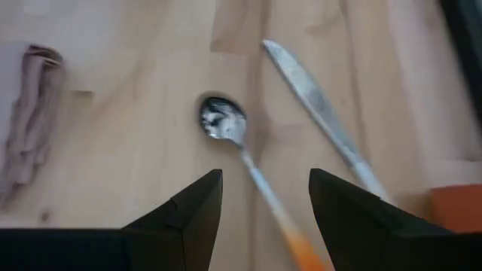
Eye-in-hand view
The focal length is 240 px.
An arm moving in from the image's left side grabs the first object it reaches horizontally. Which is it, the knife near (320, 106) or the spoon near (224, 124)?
the spoon
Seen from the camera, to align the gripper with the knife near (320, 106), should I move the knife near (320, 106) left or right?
left
